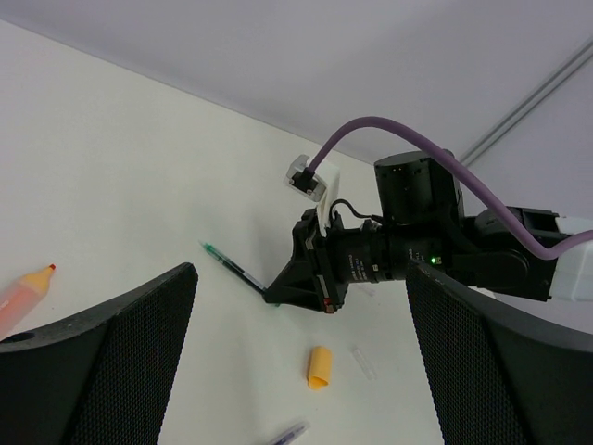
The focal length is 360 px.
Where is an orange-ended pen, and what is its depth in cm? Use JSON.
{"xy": [28, 291], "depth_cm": 29.3}
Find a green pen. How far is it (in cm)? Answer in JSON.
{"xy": [210, 249], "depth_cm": 43.5}
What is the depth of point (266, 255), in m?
0.484
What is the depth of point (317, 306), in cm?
38.9
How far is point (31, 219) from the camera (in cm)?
34.3
